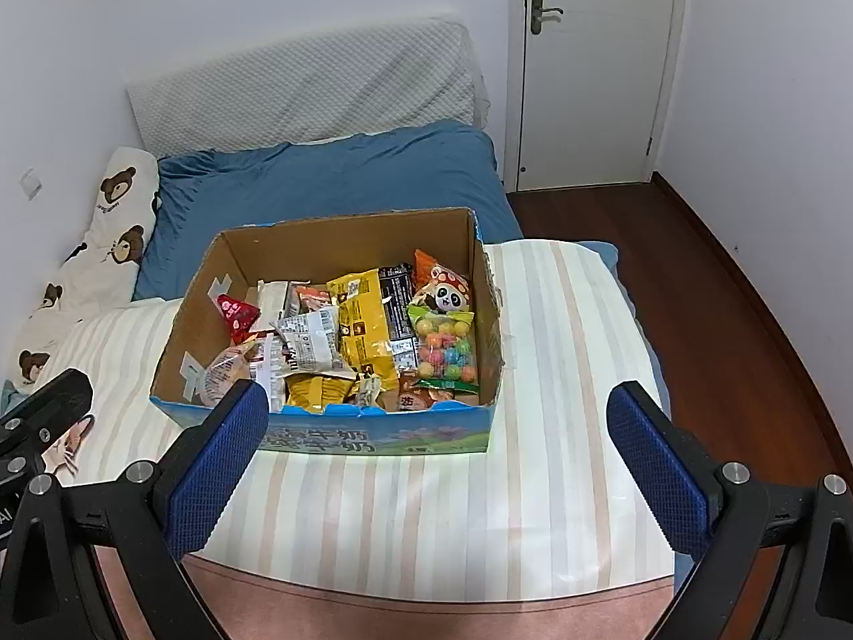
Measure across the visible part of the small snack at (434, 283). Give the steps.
Real span ≈ 7.0 cm
Edge pixels: (414, 282), (468, 286)
Apparent span = √((468 - 414)² + (286 - 282)²) = 54 px
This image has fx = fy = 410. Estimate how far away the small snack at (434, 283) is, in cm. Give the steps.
Distance = focal length · real span / apparent span = 410 · 7.0 / 54 = 53.1 cm
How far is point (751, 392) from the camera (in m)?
1.307
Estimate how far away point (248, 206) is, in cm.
139.7
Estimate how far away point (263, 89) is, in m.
1.601
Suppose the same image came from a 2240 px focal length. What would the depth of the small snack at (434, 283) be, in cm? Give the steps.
Distance = focal length · real span / apparent span = 2240 · 7.0 / 54 = 290.4 cm
